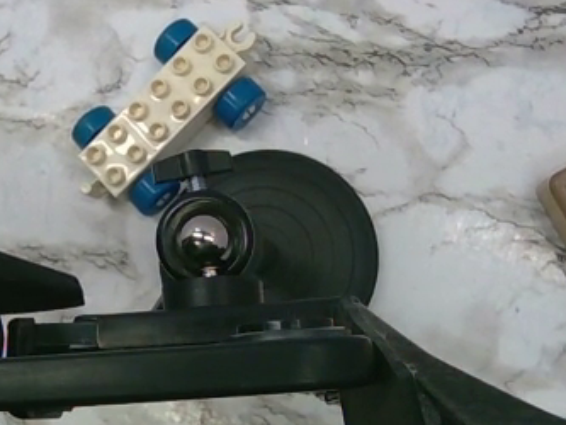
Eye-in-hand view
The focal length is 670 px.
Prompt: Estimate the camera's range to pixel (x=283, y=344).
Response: It's about 0.108 m away.

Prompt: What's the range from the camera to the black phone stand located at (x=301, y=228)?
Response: Around 0.338 m.

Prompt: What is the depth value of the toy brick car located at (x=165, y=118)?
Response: About 0.339 m.

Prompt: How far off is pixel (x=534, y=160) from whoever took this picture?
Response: It's roughly 0.345 m from the lens.

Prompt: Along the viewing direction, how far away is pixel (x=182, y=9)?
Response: Approximately 0.375 m.

